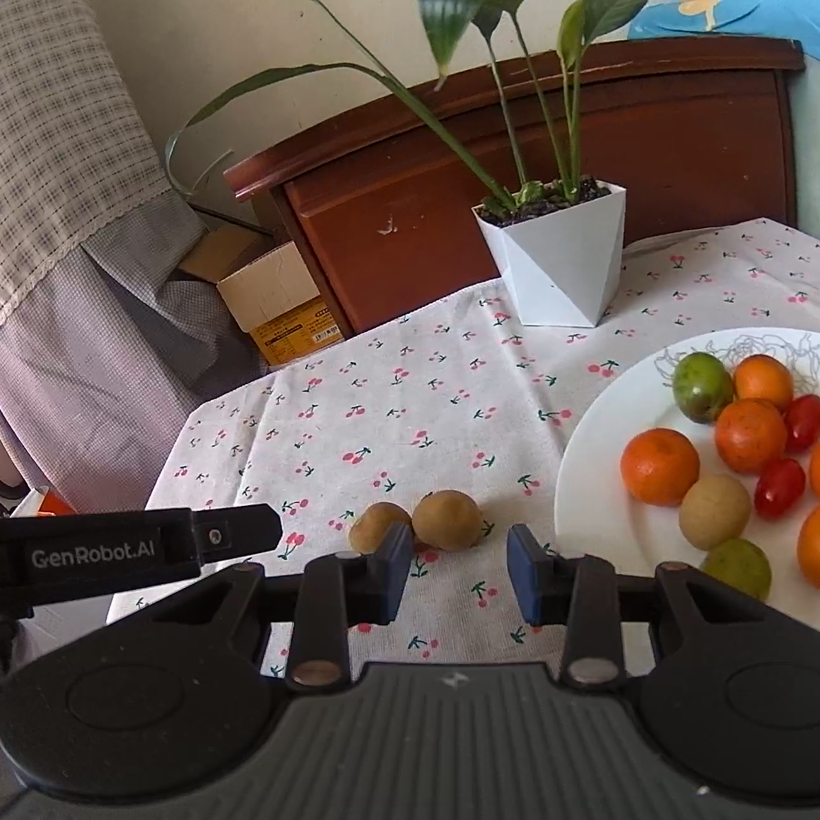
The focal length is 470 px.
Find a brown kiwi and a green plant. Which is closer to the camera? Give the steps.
Brown kiwi: pixel (448, 516), depth ≈ 18.8 cm
Green plant: pixel (451, 24), depth ≈ 10.2 cm
Depths: 10.2 < 18.8
Closer to the camera: green plant
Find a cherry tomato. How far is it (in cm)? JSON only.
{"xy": [781, 485], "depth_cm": 14.3}
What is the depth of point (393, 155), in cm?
29.3
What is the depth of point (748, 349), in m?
0.208
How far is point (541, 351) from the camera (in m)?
0.292
